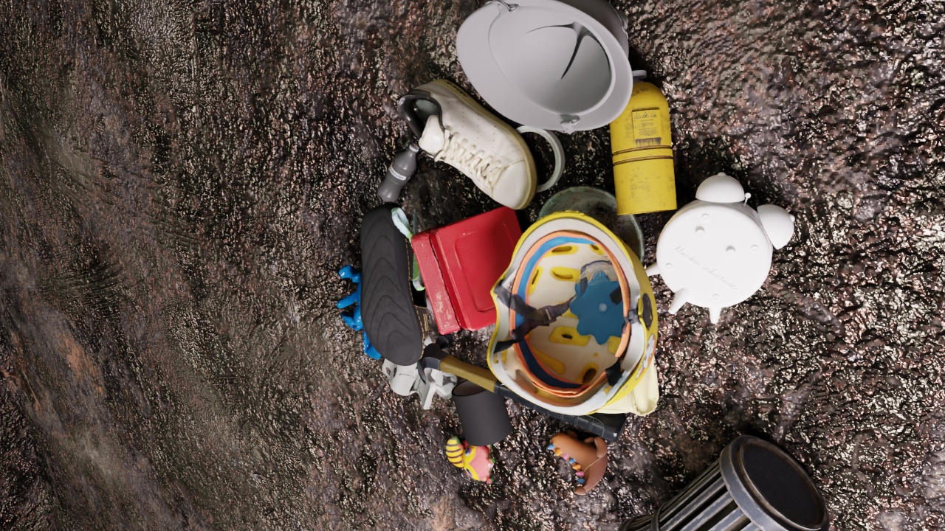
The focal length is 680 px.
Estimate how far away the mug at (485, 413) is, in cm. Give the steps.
Edges: (466, 381), (487, 445)
Actual span across the line of sight ≈ 11.0 cm
Span in pixels = √((487 - 466)² + (445 - 381)²) = 67 px
Distance = focal length × actual span / span in pixels = 680 × 11.0 / 67 = 111.6 cm
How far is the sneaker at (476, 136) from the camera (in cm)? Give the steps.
Edges: (406, 93), (536, 190)
Actual span across the line of sight ≈ 22.0 cm
Span in pixels = √((536 - 406)² + (190 - 93)²) = 162 px
Distance = focal length × actual span / span in pixels = 680 × 22.0 / 162 = 92.3 cm
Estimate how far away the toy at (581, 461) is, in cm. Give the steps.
Edges: (574, 433), (574, 492)
Actual span across the line of sight ≈ 8.8 cm
Span in pixels = 492 - 433 = 59 px
Distance = focal length × actual span / span in pixels = 680 × 8.8 / 59 = 101.4 cm
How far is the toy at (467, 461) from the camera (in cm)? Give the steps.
Edges: (445, 453), (493, 466)
Actual span across the line of sight ≈ 8.4 cm
Span in pixels = √((493 - 445)² + (466 - 453)²) = 50 px
Distance = focal length × actual span / span in pixels = 680 × 8.4 / 50 = 114.2 cm
